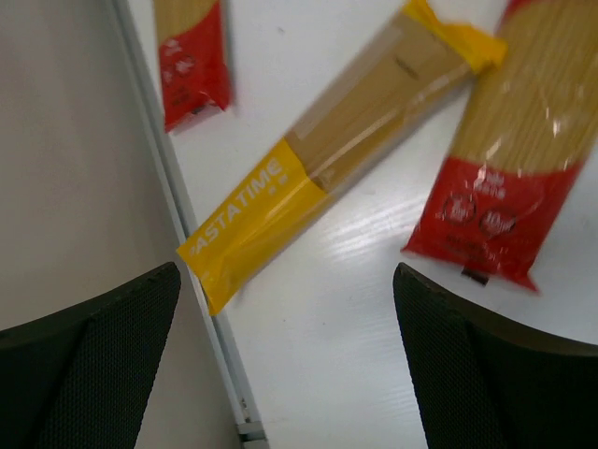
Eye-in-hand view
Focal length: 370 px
Which is nearer to us in this shot, the spot at <370, 397> or the spot at <518, 110>?
Answer:
The spot at <518, 110>
Need depth of the spot at <250, 358> from the camera.
Answer:
35.1 cm
How far does the camera sit from the spot at <64, 233>?
Answer:
32.7 cm
Give me the direct distance from the spot at <233, 237> to the spot at <370, 397>.
Answer:
17.6 cm
I want the one farther from the camera, the spot at <211, 105> or the spot at <545, 343>.
Answer:
The spot at <211, 105>
